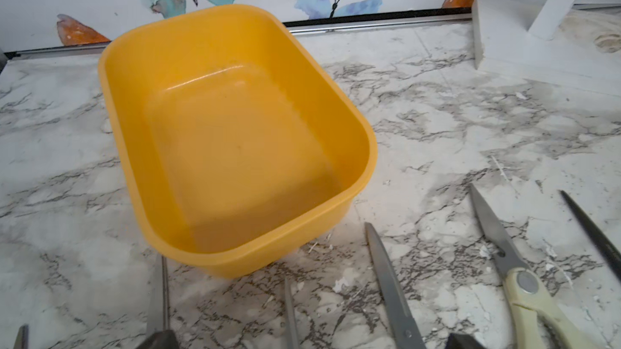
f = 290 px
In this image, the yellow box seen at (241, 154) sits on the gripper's left.
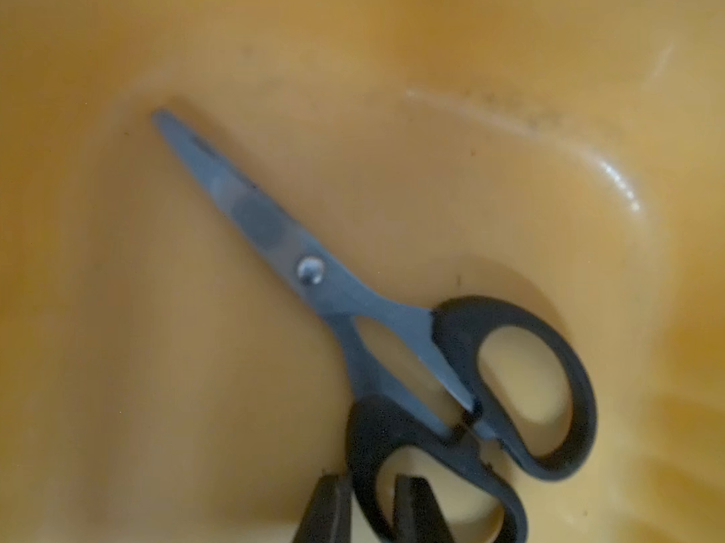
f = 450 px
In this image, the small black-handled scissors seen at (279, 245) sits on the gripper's left.
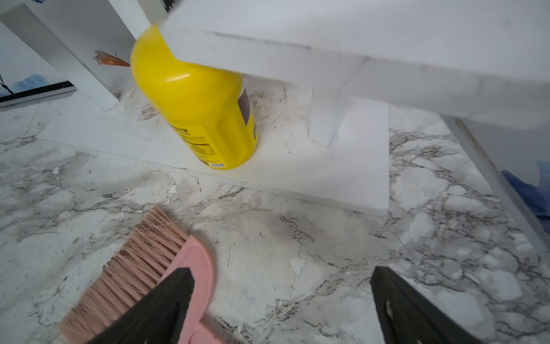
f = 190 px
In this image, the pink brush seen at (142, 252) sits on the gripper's left.
